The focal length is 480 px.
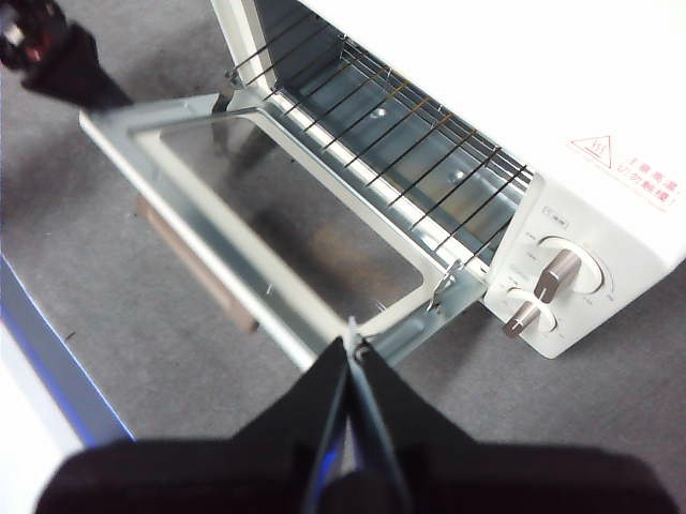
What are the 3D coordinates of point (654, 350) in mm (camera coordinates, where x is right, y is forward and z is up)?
(237, 380, -75)

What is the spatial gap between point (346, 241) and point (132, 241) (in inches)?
7.82

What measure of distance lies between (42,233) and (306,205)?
24.9 centimetres

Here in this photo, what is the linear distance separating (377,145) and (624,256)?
275mm

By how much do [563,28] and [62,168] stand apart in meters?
0.46

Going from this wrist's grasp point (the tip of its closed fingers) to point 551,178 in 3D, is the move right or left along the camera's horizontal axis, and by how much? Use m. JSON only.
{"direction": "right", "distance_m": 0.090}

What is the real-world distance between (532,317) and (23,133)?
52.8 cm

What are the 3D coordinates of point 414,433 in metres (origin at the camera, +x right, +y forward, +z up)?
(0.011, 0.081, -0.030)

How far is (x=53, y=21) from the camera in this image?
363mm

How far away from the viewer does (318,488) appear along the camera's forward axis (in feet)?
0.26

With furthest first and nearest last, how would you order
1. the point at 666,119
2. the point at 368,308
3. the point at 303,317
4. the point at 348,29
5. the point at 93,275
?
1. the point at 93,275
2. the point at 368,308
3. the point at 303,317
4. the point at 348,29
5. the point at 666,119

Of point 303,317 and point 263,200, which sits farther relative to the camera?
point 263,200

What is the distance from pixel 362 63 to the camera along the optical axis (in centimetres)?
47.9

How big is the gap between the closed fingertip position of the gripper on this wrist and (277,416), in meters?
0.05

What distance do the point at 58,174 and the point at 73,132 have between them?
0.169 ft

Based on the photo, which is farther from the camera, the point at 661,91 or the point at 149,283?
the point at 149,283

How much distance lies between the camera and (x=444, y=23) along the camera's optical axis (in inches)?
10.14

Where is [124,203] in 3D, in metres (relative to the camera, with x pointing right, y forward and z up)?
(-0.217, 0.465, 0.049)

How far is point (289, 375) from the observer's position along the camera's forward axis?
0.39 m

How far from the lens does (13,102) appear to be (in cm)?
52.7

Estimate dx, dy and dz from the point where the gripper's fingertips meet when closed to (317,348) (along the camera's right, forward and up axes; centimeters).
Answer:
(-2.0, 15.7, -3.0)

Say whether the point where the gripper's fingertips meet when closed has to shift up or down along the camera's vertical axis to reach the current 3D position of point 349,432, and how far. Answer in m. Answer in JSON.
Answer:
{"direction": "down", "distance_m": 0.022}

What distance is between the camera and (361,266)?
1.390ft

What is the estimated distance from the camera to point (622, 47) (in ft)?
0.79

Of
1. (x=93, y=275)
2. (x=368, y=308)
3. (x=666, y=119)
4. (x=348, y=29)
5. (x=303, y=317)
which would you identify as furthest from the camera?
(x=93, y=275)

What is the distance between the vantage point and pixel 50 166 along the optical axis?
1.600 ft

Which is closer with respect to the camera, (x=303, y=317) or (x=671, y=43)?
(x=671, y=43)
